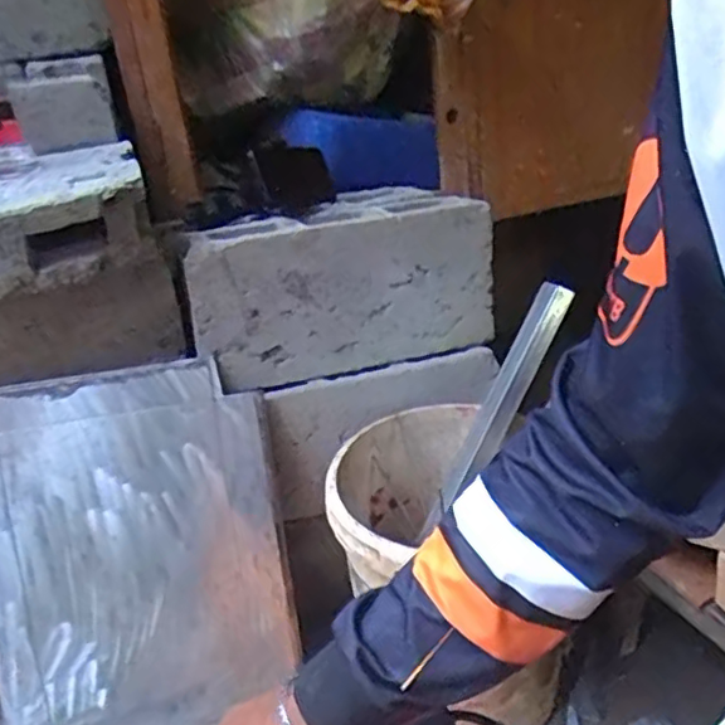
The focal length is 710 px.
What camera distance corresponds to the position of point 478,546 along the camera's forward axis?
0.416 meters

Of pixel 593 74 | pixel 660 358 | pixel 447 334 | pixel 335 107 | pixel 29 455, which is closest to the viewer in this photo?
pixel 660 358

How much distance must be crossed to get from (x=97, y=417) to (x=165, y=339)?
13.7 centimetres

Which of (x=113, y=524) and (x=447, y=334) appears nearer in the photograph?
(x=113, y=524)

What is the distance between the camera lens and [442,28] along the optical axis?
1.001 meters

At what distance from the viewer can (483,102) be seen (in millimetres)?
1129

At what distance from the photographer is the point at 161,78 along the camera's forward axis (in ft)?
3.155

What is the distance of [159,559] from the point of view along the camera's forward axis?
887mm

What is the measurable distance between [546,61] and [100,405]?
0.873m

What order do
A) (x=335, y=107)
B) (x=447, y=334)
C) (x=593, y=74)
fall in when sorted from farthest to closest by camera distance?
(x=593, y=74) > (x=335, y=107) > (x=447, y=334)

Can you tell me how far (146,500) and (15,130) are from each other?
1.491 feet

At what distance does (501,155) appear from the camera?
1.178 metres

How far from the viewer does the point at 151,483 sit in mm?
869

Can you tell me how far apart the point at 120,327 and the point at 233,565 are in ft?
1.080

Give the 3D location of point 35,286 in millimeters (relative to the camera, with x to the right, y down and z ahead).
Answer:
(-351, -82, 766)

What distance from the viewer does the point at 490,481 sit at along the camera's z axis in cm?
42.4

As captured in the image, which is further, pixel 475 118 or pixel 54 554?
pixel 475 118

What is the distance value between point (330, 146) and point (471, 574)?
801 millimetres

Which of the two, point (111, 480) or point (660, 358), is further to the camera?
point (111, 480)

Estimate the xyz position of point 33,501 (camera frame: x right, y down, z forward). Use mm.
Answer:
(-393, 166, 851)

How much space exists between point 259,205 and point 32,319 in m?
0.319

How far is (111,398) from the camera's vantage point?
2.797 feet

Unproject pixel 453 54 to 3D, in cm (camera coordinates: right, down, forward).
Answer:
(13.7, -46.1, 107.0)
